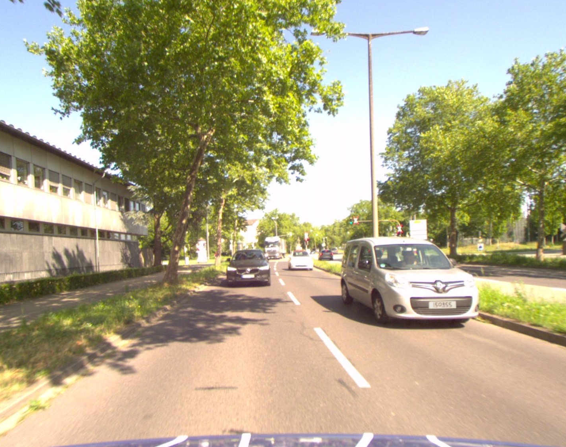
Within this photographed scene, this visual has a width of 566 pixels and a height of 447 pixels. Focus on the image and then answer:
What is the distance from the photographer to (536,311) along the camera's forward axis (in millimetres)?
7651

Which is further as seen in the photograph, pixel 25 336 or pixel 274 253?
pixel 274 253

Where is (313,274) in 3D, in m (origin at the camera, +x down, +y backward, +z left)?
(3.30, -23.03, -1.89)

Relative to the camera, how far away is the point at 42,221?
68.3 ft

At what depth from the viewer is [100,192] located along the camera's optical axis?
29.2 m

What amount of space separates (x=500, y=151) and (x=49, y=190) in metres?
29.1

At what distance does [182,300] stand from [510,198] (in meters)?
31.4

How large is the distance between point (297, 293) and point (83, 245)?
67.5ft

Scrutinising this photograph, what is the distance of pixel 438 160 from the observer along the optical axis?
35194 mm

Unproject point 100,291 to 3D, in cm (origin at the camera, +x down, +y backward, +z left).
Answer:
(324, -1632, 875)

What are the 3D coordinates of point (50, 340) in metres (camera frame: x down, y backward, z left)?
(2.21, -6.24, 4.39)

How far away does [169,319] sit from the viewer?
8703 mm

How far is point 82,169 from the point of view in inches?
1032

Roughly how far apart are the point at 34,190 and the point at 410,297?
867 inches

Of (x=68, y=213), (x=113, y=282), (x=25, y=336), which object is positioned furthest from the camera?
(x=68, y=213)

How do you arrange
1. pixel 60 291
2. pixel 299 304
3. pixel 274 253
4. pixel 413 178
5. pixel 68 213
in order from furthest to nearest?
pixel 274 253 > pixel 413 178 > pixel 68 213 > pixel 60 291 > pixel 299 304

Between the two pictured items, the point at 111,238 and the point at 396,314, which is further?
the point at 111,238

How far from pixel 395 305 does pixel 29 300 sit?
1312 cm

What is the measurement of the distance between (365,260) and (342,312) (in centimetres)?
163

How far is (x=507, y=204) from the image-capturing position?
1290 inches

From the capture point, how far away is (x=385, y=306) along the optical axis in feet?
25.0

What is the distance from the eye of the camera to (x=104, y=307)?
10083 millimetres

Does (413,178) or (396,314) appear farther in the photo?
(413,178)
